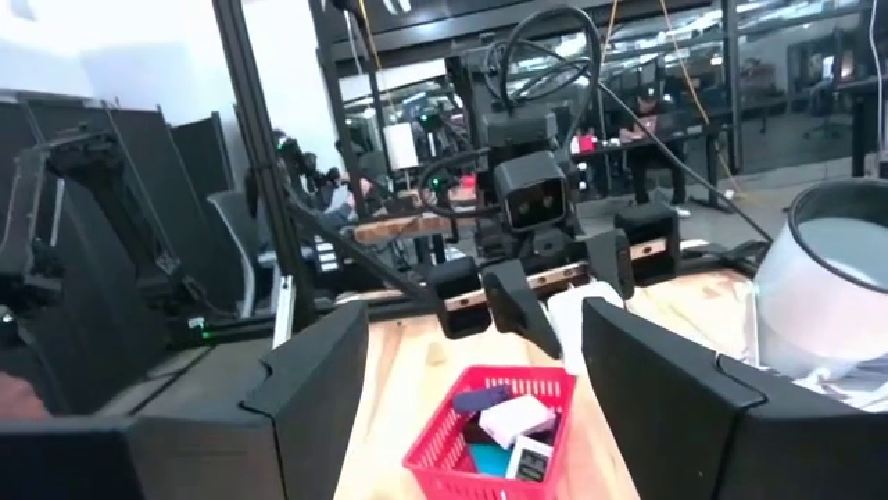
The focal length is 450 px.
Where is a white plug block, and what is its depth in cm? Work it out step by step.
Location: (519, 417)
Opposite edges: (487, 433), (546, 406)
Size in pixels = √((546 − 487)² + (433 − 406)²) = 65 px
Real size ≈ 5.9 cm
Distance = focal length × real size / size in pixels = 450 × 5.9 / 65 = 40.8 cm
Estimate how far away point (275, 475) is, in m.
0.060
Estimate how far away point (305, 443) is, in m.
0.069
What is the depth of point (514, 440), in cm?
37.1
